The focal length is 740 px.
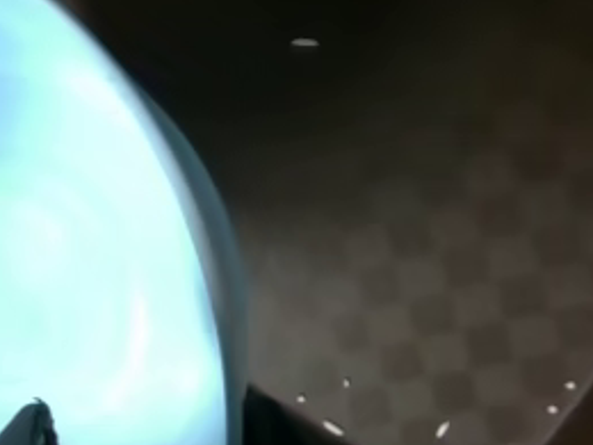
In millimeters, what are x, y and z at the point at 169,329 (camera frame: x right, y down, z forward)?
(-22, 18, 126)

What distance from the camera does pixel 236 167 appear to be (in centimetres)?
22.8

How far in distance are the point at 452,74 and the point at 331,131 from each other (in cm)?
3.6

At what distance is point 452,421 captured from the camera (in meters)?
0.239

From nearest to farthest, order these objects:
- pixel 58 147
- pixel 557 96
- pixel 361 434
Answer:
1. pixel 58 147
2. pixel 557 96
3. pixel 361 434

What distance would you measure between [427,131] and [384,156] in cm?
1.4

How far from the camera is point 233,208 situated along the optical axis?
0.756 feet

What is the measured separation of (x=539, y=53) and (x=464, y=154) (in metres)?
0.033

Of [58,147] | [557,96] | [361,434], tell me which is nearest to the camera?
[58,147]

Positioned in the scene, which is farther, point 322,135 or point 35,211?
point 322,135

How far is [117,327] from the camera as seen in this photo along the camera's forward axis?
128 mm

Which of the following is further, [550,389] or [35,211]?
[550,389]

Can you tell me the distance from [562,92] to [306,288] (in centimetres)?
8.9

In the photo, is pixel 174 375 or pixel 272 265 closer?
pixel 174 375

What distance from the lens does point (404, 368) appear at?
23.7 centimetres

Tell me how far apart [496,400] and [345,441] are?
0.046 meters

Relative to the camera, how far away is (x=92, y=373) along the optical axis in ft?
0.430

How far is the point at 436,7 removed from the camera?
0.217 m

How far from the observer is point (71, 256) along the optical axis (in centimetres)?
12.8

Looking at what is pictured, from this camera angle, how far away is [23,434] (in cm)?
8.4

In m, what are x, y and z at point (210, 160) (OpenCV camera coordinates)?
(-0.027, -0.019, 0.228)

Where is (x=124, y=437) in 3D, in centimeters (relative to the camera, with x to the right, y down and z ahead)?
(-3.1, 3.8, 12.9)
